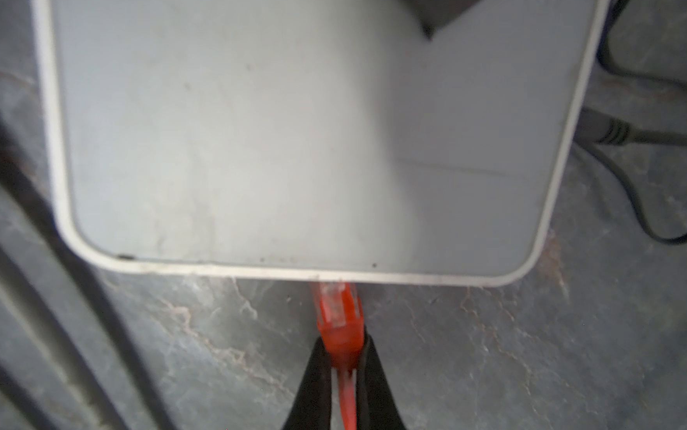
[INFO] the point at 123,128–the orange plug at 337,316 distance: 6.9 cm
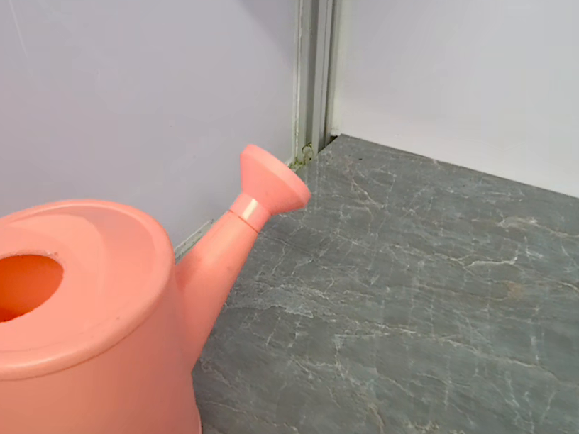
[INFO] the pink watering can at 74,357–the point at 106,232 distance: 5.7 cm
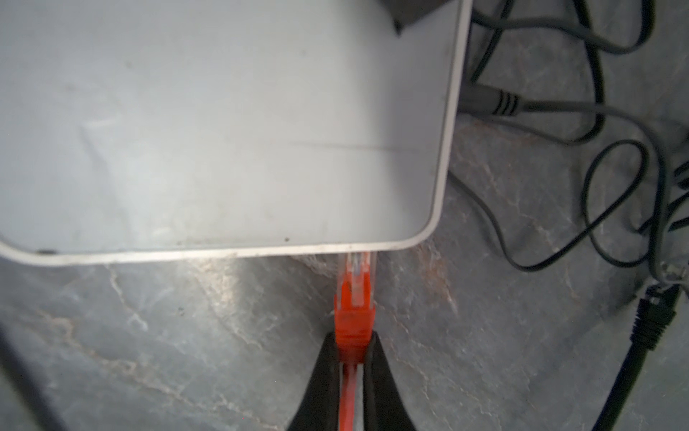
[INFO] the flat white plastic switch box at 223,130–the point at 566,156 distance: 12.4 cm
